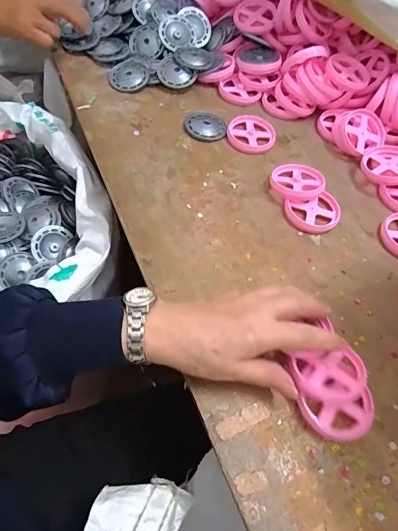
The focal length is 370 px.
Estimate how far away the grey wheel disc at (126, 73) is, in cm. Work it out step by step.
Opposite edges: (107, 75), (149, 75)
True size ≈ 6.1 cm
Apparent size = 149 − 107 = 42 px
Distance = focal length × true size / apparent size = 370 × 6.1 / 42 = 53.7 cm
